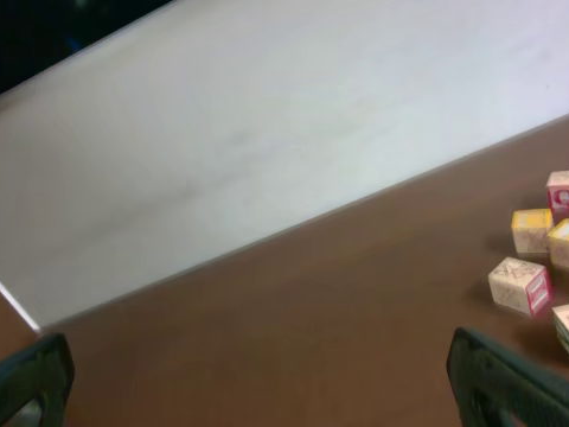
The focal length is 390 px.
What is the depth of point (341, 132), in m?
0.591
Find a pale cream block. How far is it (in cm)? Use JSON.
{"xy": [568, 182], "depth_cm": 38.7}
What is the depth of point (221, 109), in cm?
58.1
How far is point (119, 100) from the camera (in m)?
0.577
